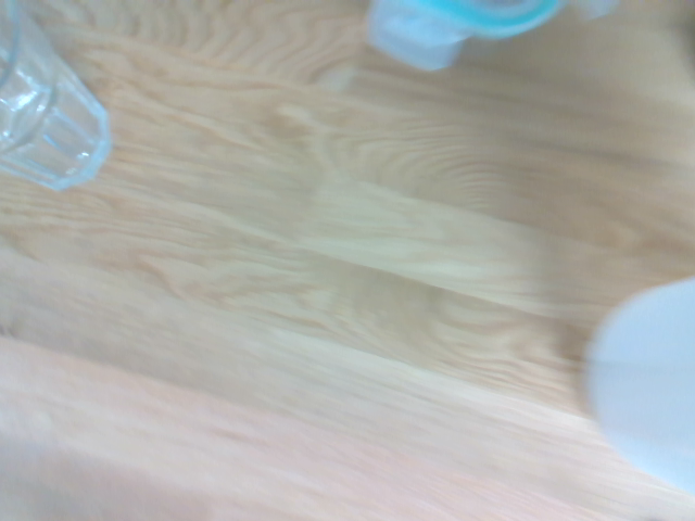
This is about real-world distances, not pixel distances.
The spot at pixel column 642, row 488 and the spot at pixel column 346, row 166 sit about 26.0 centimetres from each other.
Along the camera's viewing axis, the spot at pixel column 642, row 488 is 39.0 centimetres out.
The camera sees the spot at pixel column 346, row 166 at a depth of 41.1 centimetres.
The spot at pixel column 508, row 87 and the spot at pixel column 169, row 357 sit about 26.8 centimetres from each other.
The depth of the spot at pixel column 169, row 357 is 40.3 centimetres.
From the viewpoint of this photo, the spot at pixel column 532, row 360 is 39.9 centimetres away.
